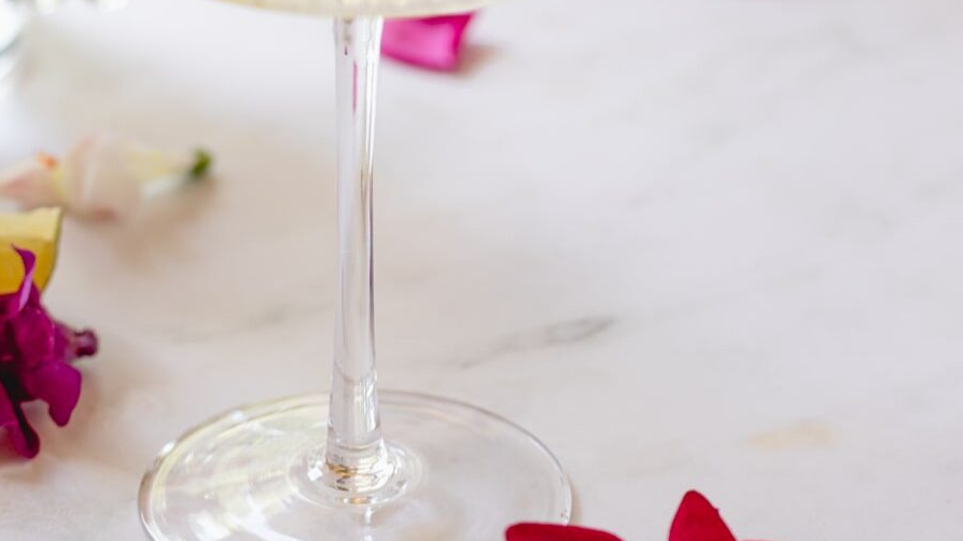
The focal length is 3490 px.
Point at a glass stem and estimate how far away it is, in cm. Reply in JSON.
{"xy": [357, 274], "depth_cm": 58.8}
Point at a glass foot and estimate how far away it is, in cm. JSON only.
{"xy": [342, 536], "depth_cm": 59.3}
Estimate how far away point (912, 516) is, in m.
0.59
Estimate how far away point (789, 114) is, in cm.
71.4
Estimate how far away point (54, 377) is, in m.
0.61
